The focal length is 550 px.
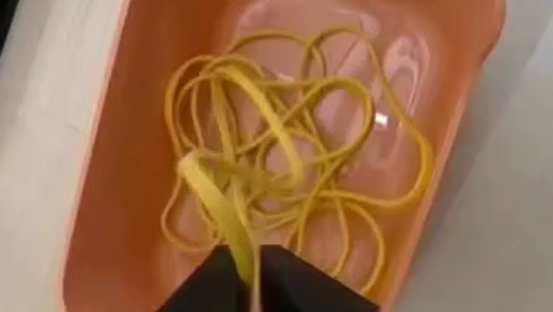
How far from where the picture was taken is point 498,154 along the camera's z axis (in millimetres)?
194

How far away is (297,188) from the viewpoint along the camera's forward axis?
20.5 cm

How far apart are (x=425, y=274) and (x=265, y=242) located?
0.191ft

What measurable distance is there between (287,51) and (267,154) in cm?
3.9

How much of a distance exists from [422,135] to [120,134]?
0.333ft

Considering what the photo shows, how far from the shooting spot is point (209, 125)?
0.691 feet

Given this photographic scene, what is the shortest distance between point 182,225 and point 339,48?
91mm

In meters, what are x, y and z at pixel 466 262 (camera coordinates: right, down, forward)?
(0.064, 0.037, 0.196)

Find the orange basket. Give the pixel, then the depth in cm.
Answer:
(132,127), 18.1 cm

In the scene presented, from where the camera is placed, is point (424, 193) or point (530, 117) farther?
point (530, 117)

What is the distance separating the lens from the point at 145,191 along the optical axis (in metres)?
0.198

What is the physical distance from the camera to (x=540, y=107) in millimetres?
190

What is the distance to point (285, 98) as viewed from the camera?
0.681ft

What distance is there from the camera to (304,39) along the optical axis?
0.206 meters

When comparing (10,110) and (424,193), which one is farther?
(10,110)

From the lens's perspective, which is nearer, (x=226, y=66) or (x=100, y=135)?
(x=100, y=135)

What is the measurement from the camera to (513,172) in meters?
0.193

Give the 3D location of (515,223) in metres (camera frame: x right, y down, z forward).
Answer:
(0.078, 0.023, 0.193)
